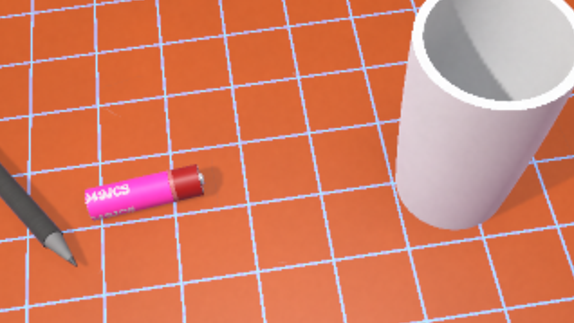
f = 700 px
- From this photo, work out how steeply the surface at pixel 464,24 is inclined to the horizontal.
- Approximately 89 degrees
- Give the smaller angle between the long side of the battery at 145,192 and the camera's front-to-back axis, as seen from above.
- Approximately 80 degrees
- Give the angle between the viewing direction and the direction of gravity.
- Approximately 31 degrees
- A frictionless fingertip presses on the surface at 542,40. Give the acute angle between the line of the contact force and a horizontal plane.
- Approximately 1 degree
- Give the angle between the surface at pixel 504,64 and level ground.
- Approximately 88 degrees
